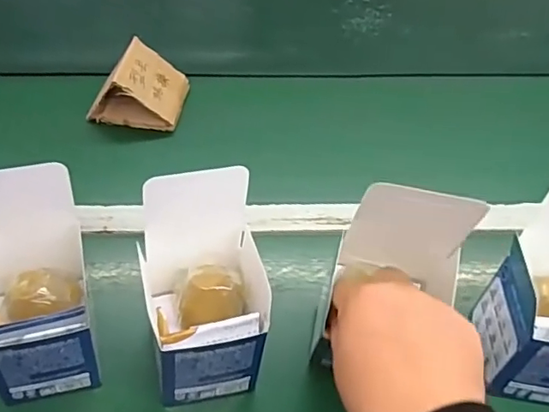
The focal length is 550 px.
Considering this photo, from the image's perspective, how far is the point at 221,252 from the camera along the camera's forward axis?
0.460m

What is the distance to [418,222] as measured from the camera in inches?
16.14

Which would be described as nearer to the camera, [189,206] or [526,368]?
[189,206]

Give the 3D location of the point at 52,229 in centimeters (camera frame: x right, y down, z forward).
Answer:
(-17.5, 1.8, 41.1)

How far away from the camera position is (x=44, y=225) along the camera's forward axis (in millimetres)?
407

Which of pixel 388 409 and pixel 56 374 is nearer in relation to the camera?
pixel 388 409

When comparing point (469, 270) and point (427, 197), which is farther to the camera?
point (469, 270)

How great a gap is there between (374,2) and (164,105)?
18.97 inches

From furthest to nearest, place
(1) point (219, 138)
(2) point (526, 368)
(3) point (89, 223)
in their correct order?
(1) point (219, 138) → (3) point (89, 223) → (2) point (526, 368)

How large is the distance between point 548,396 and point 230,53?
24.43 inches

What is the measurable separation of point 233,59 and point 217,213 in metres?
0.497

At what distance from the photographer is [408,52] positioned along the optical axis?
2.901 feet

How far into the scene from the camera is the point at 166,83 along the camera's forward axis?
0.701 metres

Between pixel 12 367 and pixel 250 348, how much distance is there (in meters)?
0.181

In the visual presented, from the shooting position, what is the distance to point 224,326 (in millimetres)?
408

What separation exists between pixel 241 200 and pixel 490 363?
26.3cm

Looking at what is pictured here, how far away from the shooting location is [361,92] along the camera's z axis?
107.5 centimetres

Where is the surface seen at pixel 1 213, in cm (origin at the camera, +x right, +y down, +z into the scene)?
(-20.9, 0.6, 39.4)

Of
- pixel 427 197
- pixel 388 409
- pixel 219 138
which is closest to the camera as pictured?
pixel 388 409

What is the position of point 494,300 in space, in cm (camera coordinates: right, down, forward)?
(18.5, 8.0, 51.4)

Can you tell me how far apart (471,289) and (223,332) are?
0.939 ft

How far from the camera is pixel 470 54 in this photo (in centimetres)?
87.9

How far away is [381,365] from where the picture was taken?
1.110 ft
